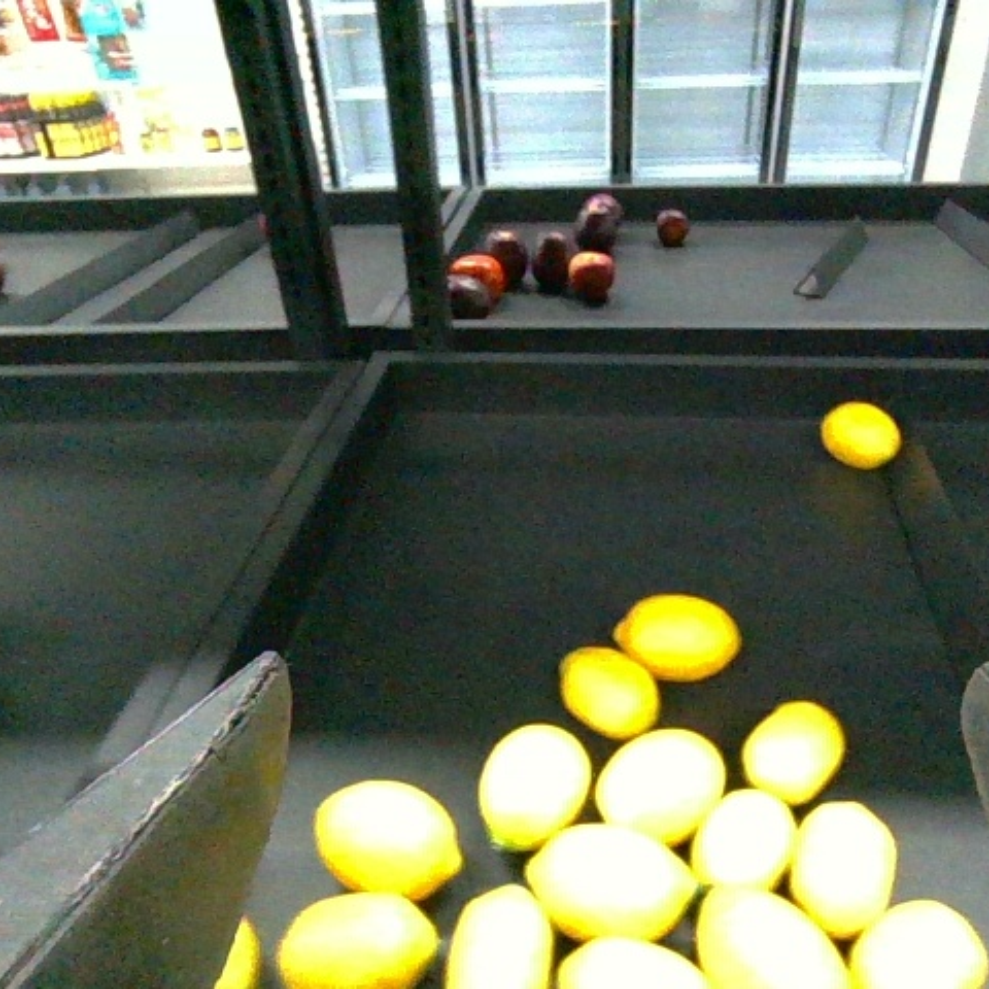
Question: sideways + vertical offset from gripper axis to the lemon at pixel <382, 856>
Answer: You'd move 10.7 centimeters left and 32.5 centimeters down.

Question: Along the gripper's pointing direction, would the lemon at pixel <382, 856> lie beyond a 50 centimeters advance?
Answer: No

